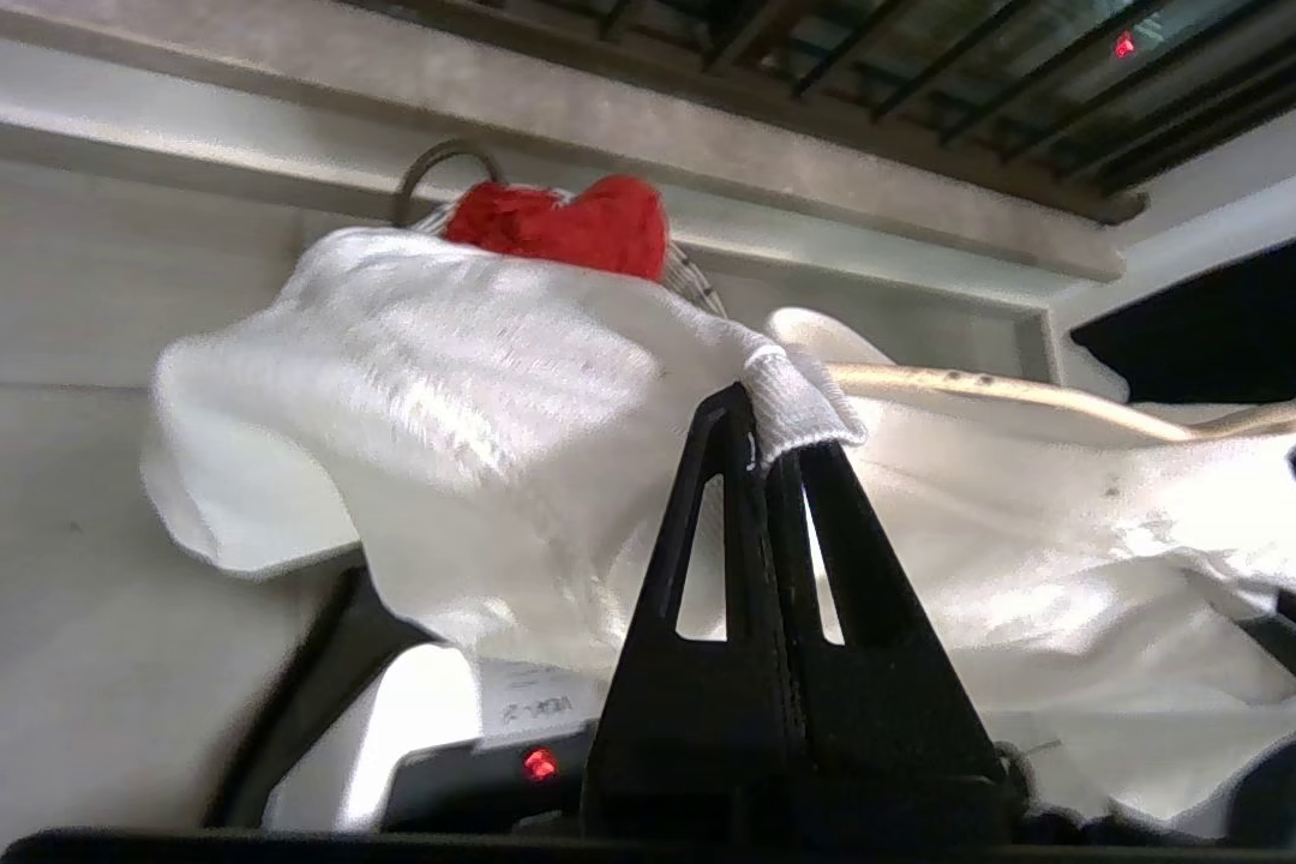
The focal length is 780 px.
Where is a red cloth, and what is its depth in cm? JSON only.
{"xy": [603, 232], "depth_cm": 72.7}
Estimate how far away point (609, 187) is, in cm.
75.2
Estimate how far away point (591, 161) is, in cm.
90.4
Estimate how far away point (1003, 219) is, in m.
1.25
